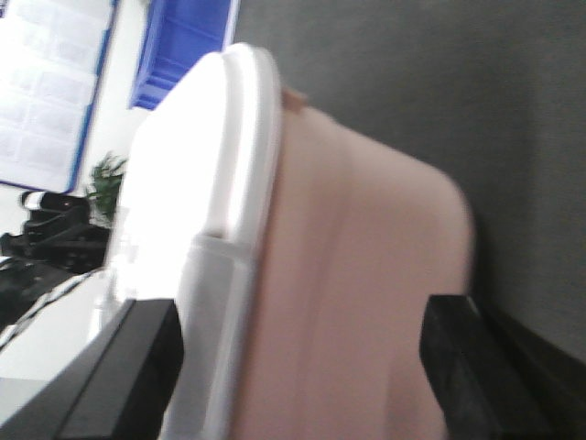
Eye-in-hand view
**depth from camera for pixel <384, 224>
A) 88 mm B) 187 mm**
B

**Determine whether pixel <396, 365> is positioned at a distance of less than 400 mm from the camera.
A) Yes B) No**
A

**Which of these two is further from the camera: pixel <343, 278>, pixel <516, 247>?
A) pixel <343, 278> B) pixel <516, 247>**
B

